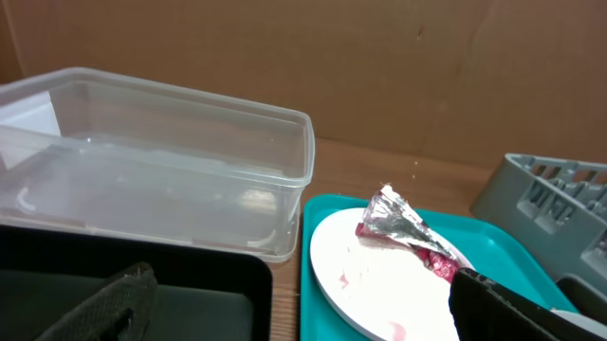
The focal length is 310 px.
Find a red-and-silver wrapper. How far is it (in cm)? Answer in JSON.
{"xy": [393, 224], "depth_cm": 34.7}
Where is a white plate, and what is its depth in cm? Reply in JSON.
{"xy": [399, 313], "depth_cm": 28.8}
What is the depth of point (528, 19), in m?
0.53
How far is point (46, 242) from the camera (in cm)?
24.7
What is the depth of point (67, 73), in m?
0.38
